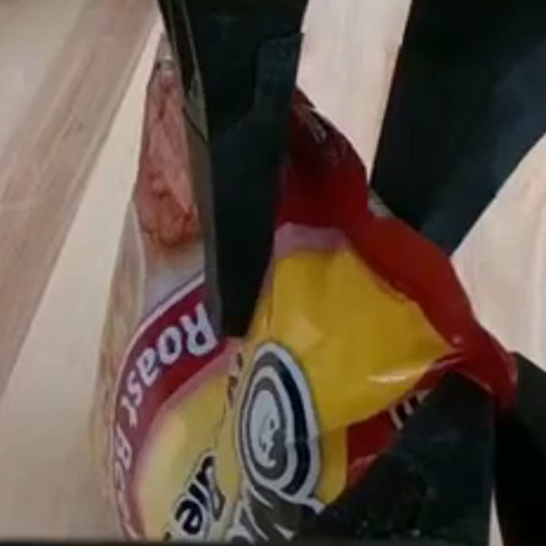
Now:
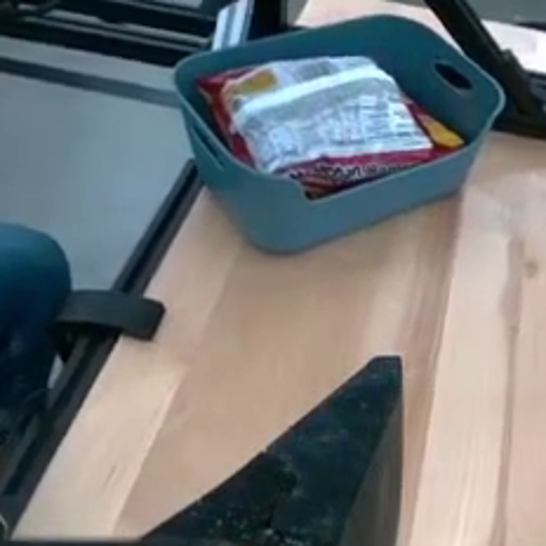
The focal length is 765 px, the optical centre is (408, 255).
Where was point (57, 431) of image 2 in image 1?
out of view
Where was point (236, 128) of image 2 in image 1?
out of view
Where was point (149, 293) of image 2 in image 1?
out of view
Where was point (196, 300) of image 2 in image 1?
out of view
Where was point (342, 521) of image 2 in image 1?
on the gripper
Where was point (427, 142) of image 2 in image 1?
out of view
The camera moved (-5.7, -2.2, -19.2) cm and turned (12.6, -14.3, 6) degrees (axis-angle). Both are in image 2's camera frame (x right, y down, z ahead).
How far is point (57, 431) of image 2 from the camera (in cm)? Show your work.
Same point in image 1: out of view, so can't triangulate
Depth ~ 39.1 cm
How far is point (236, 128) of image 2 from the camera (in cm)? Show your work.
Same point in image 1: out of view, so can't triangulate
Depth ~ 48.5 cm
